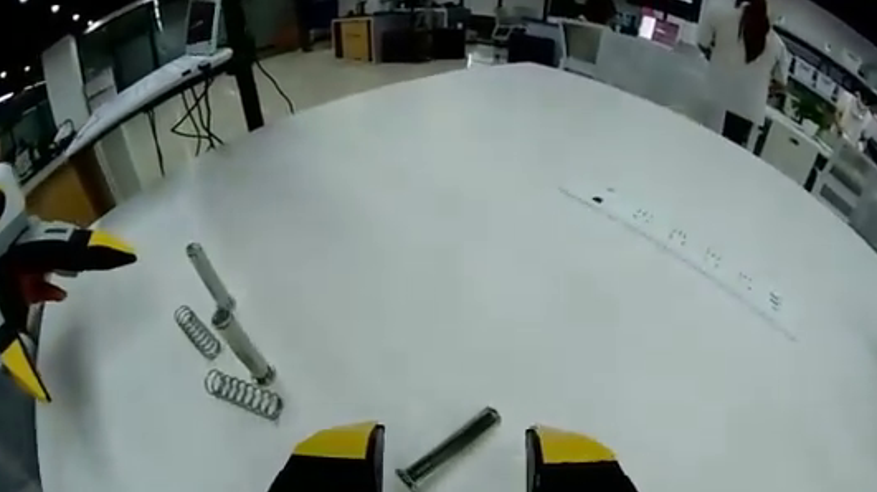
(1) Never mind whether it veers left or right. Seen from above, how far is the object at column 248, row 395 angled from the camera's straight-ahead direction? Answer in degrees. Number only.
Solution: 77
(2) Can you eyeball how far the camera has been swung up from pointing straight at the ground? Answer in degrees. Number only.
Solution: 50
